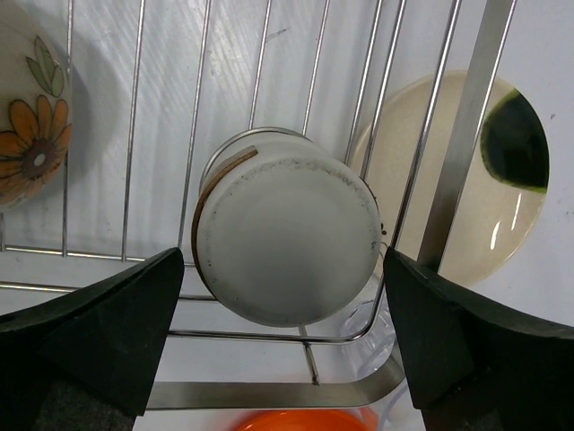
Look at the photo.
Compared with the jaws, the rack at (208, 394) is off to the left.
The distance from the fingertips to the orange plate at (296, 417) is 17.8cm.
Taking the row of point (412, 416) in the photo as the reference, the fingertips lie above it.
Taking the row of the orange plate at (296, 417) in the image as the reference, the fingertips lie above it.
